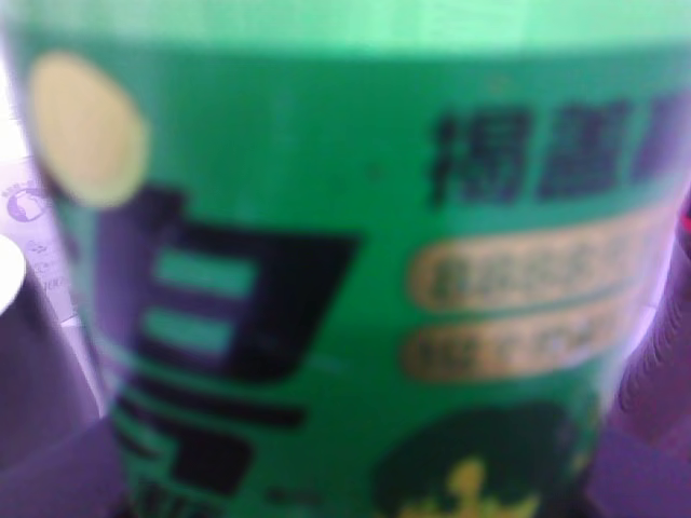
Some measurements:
Looking at this photo, what's the depth of the point at (116, 478)? -> 0.063 m
How far is the point at (94, 485) from where the picture was taken? -> 0.061 m
What depth would a depth sensor at the camera report for the point at (100, 480)? -> 0.062 m
How long would a straight line from the point at (94, 485) to the point at (601, 464) be? -> 0.060 m
